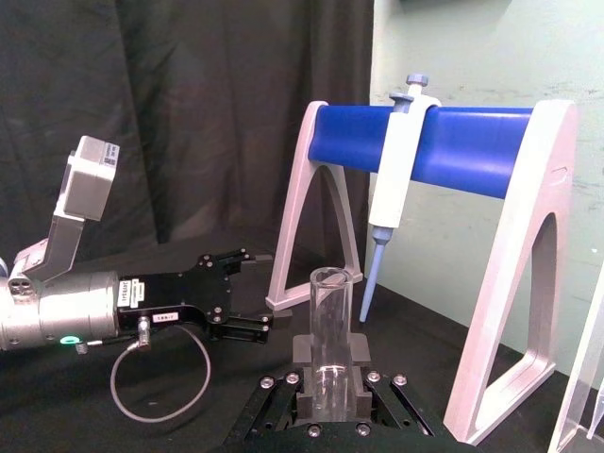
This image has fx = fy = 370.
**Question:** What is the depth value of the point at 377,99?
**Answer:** Approximately 0.860 meters.

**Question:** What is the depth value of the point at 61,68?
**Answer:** Approximately 0.564 meters.

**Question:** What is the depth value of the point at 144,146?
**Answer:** Approximately 0.677 meters.

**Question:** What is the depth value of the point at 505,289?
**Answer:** Approximately 0.272 meters.

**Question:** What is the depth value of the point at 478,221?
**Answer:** Approximately 0.747 meters.

